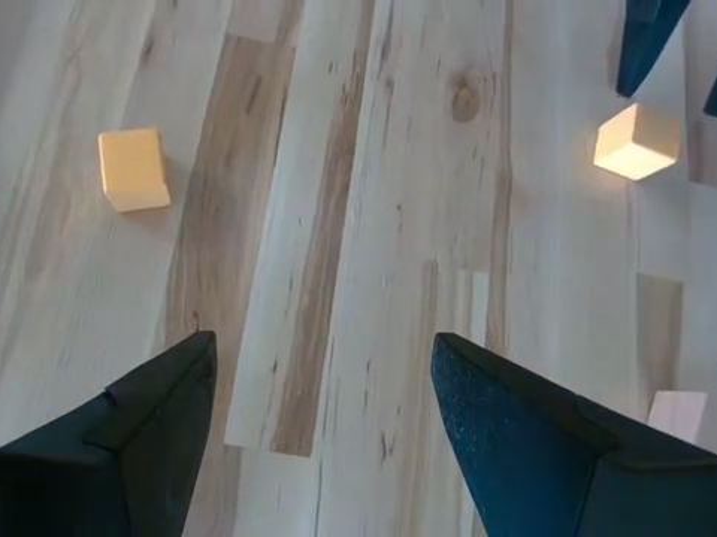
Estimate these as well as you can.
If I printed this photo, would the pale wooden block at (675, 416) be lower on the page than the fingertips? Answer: Yes.
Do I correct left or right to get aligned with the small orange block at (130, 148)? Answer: Left.
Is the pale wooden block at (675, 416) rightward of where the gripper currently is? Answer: Yes.
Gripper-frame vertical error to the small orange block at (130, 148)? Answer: Up 0.033 m.
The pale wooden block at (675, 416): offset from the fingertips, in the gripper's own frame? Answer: Right 0.191 m, down 0.100 m, forward 0.113 m.
